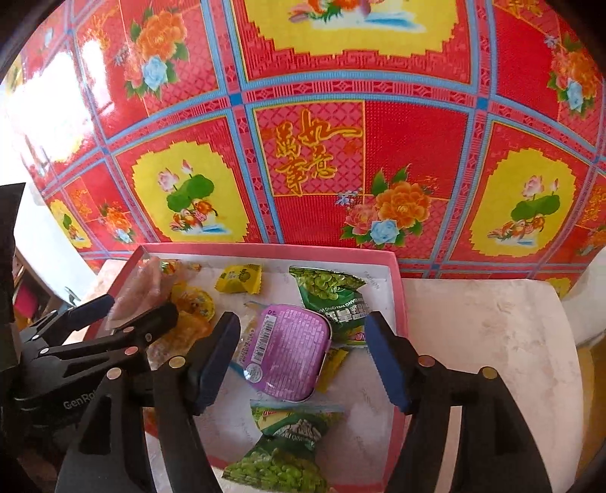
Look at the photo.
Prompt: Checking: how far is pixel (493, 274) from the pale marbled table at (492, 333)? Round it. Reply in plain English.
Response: Roughly 7 centimetres.

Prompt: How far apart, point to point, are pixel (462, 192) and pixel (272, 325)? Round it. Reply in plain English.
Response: Around 16 centimetres.

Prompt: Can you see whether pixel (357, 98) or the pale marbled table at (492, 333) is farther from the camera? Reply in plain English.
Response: Probably the pale marbled table at (492, 333).

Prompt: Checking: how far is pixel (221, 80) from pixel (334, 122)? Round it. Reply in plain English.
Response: I get 7 centimetres.

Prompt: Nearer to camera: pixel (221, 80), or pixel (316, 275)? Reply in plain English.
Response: Should be pixel (221, 80).

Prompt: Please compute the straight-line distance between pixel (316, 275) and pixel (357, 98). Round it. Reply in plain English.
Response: That's roughly 12 centimetres.

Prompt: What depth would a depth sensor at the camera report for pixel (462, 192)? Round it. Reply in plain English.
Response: Looks like 13 centimetres.

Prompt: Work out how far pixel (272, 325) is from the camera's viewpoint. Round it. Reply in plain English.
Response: About 14 centimetres from the camera.

